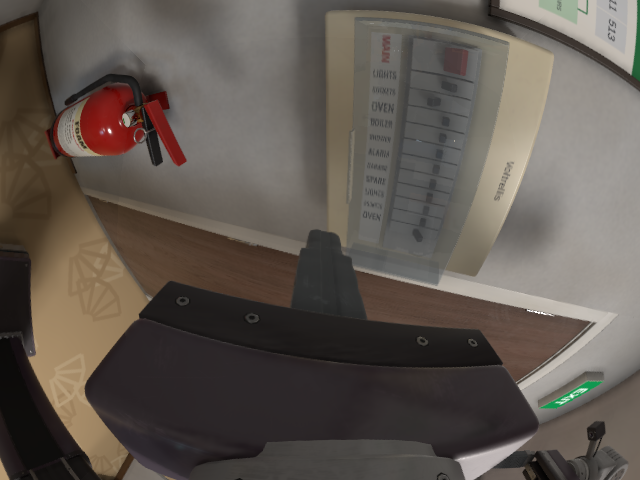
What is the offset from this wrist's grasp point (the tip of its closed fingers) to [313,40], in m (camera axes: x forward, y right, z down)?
(0.086, -0.010, -0.270)

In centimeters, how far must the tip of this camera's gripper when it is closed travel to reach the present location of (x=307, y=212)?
29.3

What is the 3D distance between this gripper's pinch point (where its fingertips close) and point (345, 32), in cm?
21.5

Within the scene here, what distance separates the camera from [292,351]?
0.191ft

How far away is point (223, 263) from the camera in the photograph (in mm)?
739

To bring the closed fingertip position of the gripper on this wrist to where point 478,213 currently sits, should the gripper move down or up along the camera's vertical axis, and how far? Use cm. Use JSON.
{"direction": "up", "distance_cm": 3.7}

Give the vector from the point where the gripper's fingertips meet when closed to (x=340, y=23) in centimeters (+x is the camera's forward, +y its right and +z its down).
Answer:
(0.9, 1.9, -22.2)

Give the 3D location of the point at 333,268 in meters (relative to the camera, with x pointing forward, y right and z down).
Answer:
(0.129, 0.007, 0.014)

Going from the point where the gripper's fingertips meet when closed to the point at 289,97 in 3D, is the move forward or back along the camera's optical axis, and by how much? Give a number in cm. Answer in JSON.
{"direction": "forward", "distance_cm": 15.4}

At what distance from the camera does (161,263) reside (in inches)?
37.80

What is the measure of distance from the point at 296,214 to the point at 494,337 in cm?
58.3

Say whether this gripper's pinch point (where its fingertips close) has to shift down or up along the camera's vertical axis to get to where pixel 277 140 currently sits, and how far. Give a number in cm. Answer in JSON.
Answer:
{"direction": "up", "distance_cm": 16.7}

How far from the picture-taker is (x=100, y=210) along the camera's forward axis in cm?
93.8

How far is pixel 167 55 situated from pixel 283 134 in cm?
29.4

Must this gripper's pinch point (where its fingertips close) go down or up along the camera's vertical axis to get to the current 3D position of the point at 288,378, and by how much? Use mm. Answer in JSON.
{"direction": "down", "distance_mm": 25}

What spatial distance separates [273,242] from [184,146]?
0.952 feet

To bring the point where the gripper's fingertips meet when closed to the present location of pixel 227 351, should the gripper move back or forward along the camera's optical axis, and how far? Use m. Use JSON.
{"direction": "back", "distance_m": 0.134}

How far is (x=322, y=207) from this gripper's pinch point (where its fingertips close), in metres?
0.27

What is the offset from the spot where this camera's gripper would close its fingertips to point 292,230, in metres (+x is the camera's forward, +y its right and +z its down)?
(0.331, -0.056, -0.024)

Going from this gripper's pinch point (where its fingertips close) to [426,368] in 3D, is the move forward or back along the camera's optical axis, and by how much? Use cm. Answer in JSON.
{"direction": "back", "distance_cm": 12.7}
